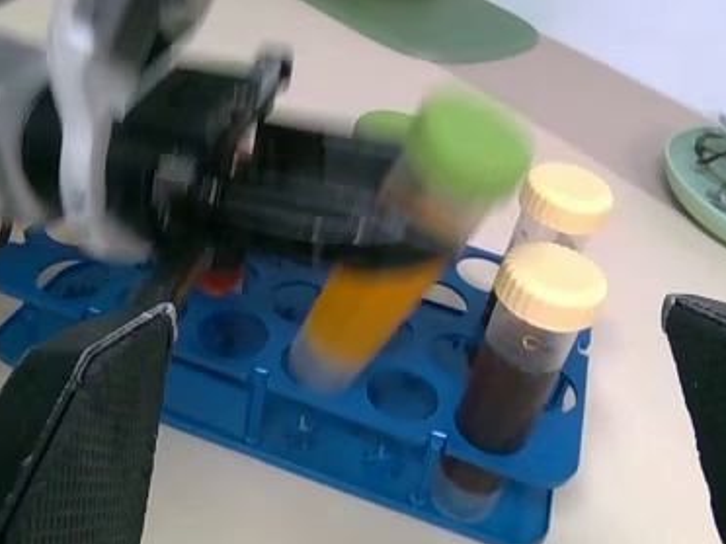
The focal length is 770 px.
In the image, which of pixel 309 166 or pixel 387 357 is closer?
pixel 309 166

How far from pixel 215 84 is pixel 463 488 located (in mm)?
170

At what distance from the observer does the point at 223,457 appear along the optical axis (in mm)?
305

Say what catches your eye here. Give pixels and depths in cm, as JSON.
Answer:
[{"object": "blue rack", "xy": [322, 406], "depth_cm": 27.8}]

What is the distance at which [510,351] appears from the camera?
248mm

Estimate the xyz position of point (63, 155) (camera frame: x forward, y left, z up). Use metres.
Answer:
(0.213, 0.084, 0.033)

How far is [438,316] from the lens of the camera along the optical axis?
33.0cm

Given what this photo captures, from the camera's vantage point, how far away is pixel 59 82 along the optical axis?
20.0 centimetres

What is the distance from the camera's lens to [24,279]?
0.297m

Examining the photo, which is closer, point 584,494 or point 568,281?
point 568,281

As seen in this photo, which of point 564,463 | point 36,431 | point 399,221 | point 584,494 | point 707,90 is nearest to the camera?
point 36,431

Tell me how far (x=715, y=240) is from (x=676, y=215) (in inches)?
1.30

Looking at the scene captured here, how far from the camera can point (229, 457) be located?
305 mm

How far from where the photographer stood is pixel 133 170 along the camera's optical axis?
0.216 metres

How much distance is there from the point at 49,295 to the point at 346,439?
5.09 inches

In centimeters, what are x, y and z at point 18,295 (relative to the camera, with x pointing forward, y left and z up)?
(29.2, 13.3, -0.9)

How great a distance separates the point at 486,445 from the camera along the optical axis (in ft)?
0.892

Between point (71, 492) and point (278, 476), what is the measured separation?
242 millimetres
